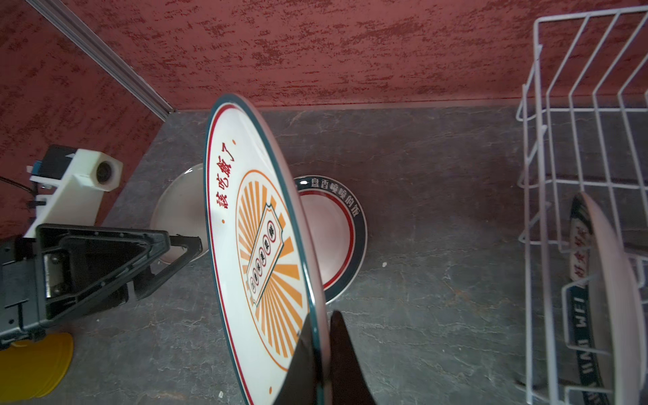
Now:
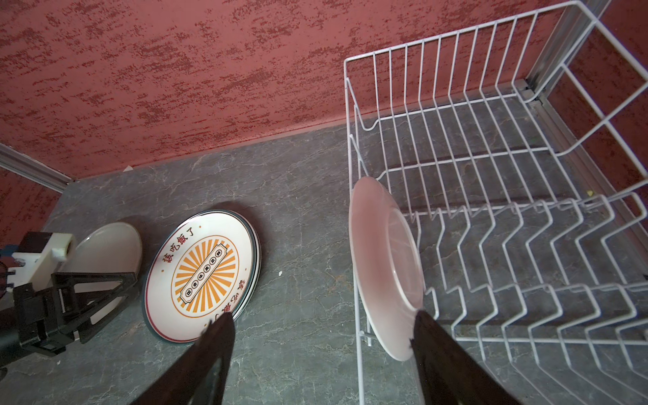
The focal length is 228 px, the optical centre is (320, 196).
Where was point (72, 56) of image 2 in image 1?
out of view
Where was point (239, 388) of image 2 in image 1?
hidden
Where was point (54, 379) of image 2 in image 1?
[155, 291]
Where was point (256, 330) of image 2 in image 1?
[351, 317]
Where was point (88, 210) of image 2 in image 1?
[187, 143]
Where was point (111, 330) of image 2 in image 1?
[204, 265]
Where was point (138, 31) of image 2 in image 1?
out of view
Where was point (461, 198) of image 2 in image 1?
out of view
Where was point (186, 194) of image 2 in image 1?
[283, 150]
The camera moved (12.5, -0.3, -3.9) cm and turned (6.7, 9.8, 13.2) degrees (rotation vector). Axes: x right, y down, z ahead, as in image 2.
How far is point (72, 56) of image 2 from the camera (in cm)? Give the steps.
In image 1: out of view, so can't triangulate
Estimated depth ≈ 38.1 cm
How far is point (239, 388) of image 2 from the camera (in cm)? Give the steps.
In image 1: hidden, so can't triangulate
Estimated depth ≈ 31.1 cm
